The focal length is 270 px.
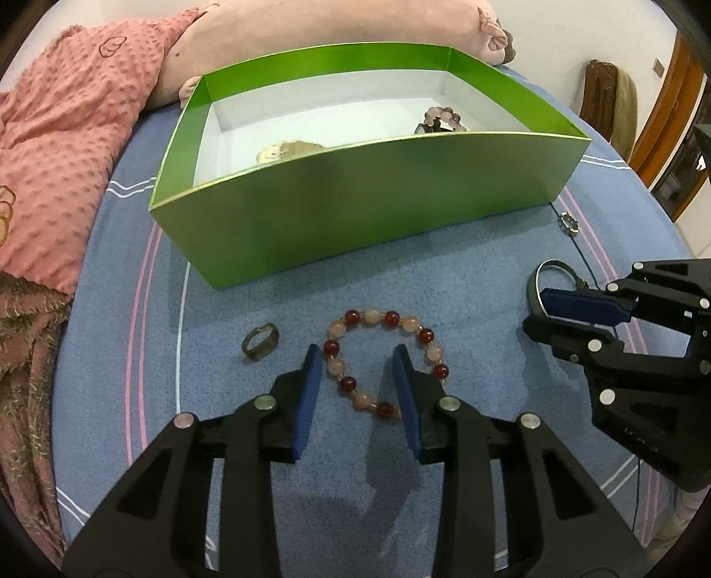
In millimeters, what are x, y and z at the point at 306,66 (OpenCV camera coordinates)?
(-48, -212, 202)

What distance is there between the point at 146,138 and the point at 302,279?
1.103 ft

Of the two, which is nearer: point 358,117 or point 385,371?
point 385,371

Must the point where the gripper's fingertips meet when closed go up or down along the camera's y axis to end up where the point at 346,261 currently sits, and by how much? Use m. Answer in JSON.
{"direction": "up", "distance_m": 0.047}

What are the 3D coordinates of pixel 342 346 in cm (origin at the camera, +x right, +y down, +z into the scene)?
(-0.7, 3.1, 13.1)

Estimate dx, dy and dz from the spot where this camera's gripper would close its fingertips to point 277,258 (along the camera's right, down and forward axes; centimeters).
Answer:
(-4.0, -4.8, 0.8)

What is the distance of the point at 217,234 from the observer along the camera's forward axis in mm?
108

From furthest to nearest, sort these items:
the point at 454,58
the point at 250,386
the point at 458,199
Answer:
the point at 454,58 > the point at 458,199 > the point at 250,386

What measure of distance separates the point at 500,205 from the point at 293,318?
5.97 inches

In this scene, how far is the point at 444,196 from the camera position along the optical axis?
0.139 meters

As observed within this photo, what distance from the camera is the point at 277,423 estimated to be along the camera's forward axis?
7.1cm

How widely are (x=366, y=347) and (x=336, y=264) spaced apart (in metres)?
0.050

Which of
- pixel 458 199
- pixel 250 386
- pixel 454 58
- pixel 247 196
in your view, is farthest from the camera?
pixel 454 58

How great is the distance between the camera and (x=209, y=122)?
0.613ft

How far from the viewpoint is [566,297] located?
119mm

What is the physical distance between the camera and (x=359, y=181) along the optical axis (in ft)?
0.366

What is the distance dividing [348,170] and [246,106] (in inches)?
8.05

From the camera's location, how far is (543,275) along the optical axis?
15.1 centimetres

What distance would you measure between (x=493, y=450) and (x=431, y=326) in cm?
7.9

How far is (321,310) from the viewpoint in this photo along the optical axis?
14.0cm

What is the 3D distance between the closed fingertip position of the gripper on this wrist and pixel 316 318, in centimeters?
2.7

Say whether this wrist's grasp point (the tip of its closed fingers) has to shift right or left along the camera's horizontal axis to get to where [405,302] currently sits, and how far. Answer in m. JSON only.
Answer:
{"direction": "right", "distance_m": 0.027}

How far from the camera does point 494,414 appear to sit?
0.112 meters

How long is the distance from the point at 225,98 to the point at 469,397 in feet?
1.025

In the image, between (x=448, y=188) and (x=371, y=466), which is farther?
(x=448, y=188)

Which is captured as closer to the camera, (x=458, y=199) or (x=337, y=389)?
(x=337, y=389)

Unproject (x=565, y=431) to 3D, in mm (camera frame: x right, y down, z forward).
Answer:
(118, 84, 102)
